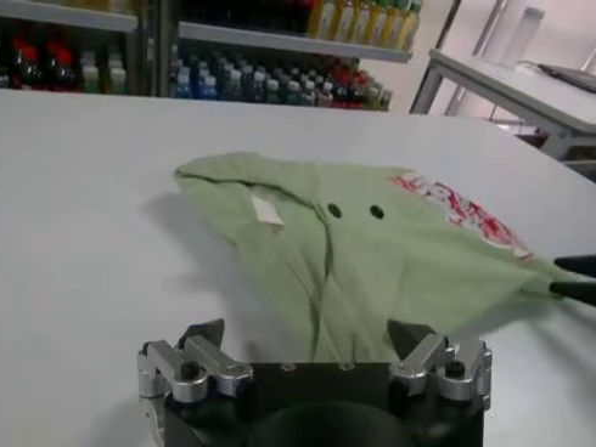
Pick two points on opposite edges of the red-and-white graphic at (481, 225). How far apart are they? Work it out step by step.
True size ≈ 14.1 cm
Edge pixels: (402, 176), (531, 256)
Apparent size = sqrt((531 - 402)^2 + (256 - 176)^2) = 152 px
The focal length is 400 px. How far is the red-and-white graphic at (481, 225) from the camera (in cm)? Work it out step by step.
Depth = focal length * true size / apparent size = 400 * 14.1 / 152 = 37.1 cm
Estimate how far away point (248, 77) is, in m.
1.30
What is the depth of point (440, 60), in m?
1.32
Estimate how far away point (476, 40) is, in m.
2.50
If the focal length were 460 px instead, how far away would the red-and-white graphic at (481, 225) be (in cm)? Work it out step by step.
Depth = focal length * true size / apparent size = 460 * 14.1 / 152 = 42.7 cm
